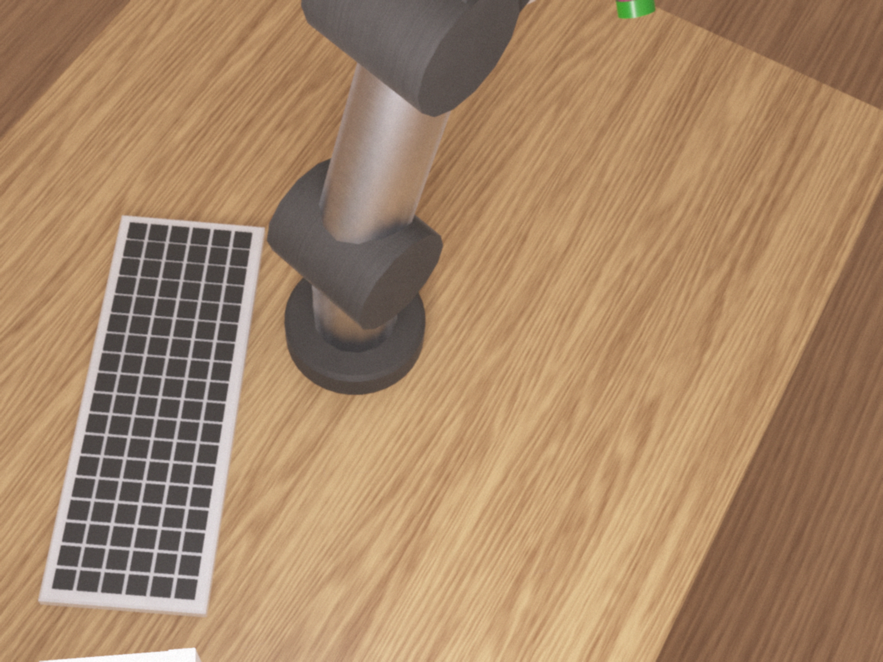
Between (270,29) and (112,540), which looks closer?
(112,540)

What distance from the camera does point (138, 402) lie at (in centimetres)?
104.7

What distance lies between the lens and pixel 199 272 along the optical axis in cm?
110.9

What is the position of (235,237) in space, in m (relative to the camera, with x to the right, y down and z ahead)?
(-0.186, -0.084, 1.128)

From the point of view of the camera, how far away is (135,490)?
3.319 ft

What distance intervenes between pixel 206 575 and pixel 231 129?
44.6 centimetres

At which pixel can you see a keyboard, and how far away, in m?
(157, 421), 1.041 m

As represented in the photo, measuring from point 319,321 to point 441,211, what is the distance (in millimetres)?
195

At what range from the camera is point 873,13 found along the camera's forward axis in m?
2.32

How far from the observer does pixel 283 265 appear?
44.80 inches

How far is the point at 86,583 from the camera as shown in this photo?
0.97 meters

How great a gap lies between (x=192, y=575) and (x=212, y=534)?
0.121ft

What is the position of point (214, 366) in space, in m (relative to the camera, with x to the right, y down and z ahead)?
(-0.194, 0.031, 1.067)

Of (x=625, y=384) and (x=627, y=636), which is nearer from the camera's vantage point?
(x=627, y=636)

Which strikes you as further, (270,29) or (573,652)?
(270,29)

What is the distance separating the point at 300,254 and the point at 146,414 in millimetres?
212

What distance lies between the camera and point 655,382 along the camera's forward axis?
110.5cm

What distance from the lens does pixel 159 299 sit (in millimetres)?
1094
